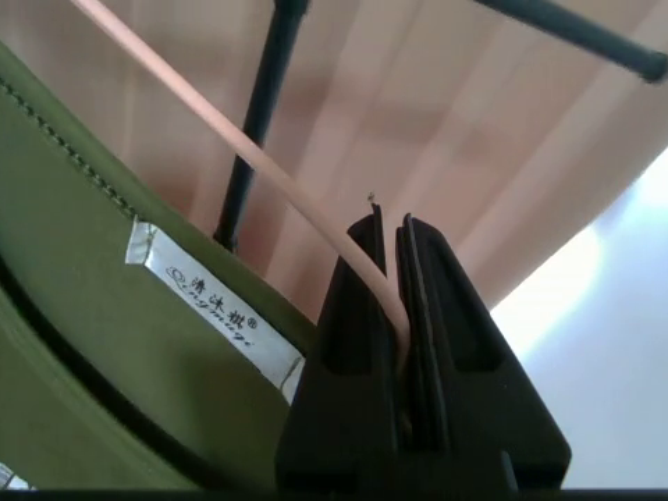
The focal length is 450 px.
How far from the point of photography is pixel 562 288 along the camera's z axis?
0.867 metres

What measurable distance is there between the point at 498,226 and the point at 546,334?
0.782 ft

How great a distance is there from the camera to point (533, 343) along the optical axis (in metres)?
0.918

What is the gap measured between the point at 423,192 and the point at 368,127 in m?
0.192

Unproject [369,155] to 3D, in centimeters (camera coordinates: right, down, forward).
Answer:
(6.2, -16.5, 78.9)

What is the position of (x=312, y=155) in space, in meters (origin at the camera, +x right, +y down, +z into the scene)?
(-0.035, -0.158, 0.759)

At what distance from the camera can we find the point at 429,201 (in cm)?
87.8

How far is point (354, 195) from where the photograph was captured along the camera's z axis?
0.854 meters

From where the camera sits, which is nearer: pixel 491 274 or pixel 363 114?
pixel 363 114

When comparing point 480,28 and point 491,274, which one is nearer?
point 480,28

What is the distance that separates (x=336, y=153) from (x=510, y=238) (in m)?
0.405

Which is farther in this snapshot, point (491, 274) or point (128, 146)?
point (491, 274)

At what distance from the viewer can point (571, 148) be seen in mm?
739

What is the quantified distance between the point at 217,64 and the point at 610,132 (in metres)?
0.605

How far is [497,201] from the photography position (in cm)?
85.0

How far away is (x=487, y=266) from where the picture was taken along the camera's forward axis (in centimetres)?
97.7

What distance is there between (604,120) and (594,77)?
0.255ft

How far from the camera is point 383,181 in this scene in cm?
83.8

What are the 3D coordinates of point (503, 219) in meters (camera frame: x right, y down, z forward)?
(0.331, -0.062, 0.879)

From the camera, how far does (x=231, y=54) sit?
23.28 inches

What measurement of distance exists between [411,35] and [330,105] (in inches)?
5.91
